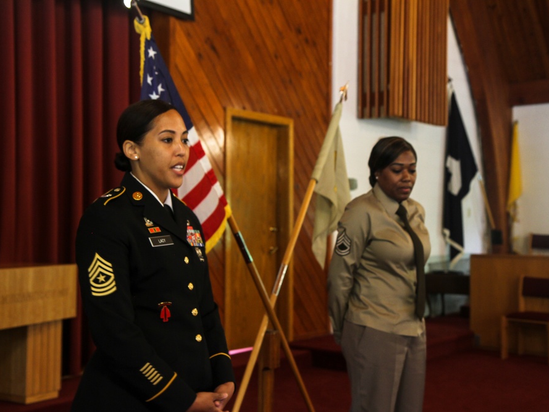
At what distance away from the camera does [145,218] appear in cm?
175

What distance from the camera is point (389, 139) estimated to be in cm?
295

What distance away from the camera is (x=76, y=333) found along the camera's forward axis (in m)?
4.79

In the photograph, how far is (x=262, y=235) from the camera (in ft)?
21.5

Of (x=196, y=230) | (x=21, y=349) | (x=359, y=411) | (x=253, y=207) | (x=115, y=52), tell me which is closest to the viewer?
(x=196, y=230)

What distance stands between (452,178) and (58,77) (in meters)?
6.15

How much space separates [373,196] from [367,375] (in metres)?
0.79

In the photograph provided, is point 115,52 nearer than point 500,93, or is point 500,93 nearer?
point 115,52

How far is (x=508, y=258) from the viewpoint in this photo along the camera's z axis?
7222mm

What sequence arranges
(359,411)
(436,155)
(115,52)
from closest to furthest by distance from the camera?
(359,411), (115,52), (436,155)

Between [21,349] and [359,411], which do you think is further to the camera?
[21,349]

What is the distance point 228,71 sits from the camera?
600cm

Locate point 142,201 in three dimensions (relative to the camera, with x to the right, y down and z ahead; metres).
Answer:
(-0.35, -0.01, 1.77)

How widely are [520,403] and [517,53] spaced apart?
7.19 meters

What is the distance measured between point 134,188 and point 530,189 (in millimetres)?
10105

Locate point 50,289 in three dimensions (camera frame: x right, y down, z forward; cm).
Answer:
(-139, 52, 417)

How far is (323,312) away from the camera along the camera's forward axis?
23.5ft

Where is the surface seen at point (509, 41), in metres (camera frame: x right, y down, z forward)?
(3.75, -2.61, 10.62)

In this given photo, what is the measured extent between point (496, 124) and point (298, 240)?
526cm

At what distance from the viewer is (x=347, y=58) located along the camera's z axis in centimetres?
755

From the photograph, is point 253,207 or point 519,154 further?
point 519,154

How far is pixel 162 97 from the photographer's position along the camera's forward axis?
155 inches

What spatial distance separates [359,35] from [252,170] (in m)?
2.37
